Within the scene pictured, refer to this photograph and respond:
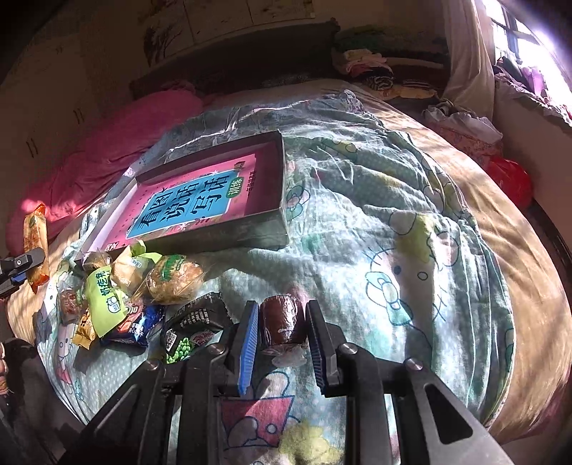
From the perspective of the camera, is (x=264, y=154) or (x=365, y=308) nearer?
(x=365, y=308)

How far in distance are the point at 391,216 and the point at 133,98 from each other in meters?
2.77

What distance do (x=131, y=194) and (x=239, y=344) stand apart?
16.18 inches

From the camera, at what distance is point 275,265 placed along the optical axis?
0.550ft

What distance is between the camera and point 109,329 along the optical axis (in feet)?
0.43

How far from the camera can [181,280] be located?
15.3cm

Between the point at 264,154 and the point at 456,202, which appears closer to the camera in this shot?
the point at 456,202

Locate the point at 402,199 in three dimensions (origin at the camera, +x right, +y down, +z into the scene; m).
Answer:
(0.126, -0.054, 0.206)

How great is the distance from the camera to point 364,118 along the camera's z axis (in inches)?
15.86

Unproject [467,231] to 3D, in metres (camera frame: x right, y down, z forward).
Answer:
(0.182, -0.018, 0.161)

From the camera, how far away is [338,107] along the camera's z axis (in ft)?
1.68

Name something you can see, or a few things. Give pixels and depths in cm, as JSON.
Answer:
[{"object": "shallow box", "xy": [229, 229], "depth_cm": 17.6}, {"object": "bed", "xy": [447, 222], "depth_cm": 16.1}]

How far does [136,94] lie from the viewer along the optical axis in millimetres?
1527

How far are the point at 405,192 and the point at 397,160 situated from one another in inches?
2.18

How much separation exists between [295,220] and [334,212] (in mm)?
39

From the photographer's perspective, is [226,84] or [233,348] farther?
[226,84]

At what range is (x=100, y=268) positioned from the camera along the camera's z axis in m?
0.17

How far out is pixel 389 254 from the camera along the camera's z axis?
0.558 ft
